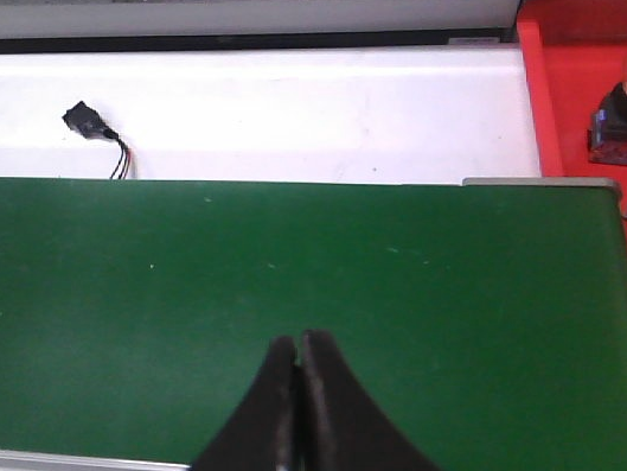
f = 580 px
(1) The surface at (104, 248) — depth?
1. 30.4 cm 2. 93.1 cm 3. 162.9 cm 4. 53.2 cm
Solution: 1. 30.4 cm
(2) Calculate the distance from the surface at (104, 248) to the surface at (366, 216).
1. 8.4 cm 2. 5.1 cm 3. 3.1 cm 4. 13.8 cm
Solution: 4. 13.8 cm
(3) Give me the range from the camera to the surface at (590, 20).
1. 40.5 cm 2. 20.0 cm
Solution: 1. 40.5 cm
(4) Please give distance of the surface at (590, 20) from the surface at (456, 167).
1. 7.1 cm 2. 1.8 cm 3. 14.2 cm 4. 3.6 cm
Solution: 3. 14.2 cm
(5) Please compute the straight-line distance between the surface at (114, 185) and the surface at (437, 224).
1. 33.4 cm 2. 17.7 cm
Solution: 2. 17.7 cm
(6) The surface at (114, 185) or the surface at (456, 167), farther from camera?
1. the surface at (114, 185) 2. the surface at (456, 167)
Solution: 2. the surface at (456, 167)
